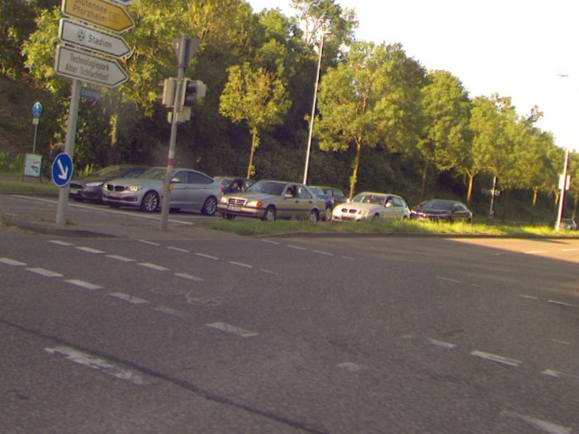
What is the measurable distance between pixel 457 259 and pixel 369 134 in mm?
29661

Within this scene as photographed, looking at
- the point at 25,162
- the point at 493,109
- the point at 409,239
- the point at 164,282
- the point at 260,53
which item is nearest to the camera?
the point at 164,282

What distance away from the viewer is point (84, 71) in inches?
490

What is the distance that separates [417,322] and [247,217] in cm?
1311

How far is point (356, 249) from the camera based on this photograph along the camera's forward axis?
1733 cm

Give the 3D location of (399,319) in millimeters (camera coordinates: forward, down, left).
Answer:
(8934, 1209, -1352)

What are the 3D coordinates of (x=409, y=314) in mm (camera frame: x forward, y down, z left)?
(9394, 1213, -1545)

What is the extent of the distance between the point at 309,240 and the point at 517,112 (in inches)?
2568

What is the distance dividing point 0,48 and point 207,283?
121 feet

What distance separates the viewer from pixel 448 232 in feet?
91.3

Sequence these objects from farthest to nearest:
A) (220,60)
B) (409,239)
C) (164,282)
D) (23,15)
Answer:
(220,60) → (23,15) → (409,239) → (164,282)

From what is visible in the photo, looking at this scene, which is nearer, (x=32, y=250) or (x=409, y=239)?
(x=32, y=250)

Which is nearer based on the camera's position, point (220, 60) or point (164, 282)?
point (164, 282)

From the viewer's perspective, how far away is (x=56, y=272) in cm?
845

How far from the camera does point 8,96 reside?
4116 cm

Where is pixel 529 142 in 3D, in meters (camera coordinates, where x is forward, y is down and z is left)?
(74.30, -7.50, -24.79)

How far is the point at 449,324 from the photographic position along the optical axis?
29.8 feet

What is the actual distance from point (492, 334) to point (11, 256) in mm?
6150

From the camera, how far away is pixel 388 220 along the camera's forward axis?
84.9 feet

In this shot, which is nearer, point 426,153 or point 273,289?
point 273,289

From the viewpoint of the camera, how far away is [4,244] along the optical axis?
1021 centimetres

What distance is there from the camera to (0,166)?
3284cm

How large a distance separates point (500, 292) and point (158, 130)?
1365 inches
